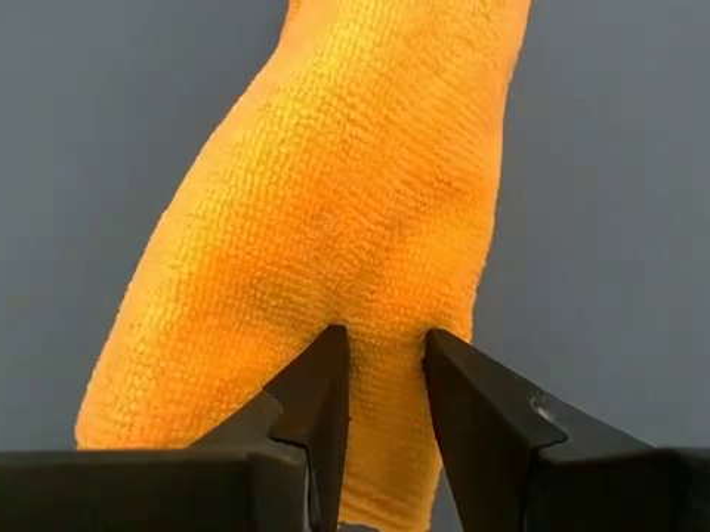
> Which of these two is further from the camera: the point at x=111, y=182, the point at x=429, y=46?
The point at x=111, y=182.
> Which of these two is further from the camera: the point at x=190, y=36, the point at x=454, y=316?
The point at x=190, y=36.
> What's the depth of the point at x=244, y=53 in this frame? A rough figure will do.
Roughly 6 in.
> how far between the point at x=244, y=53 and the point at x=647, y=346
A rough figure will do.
Roughly 6 in.
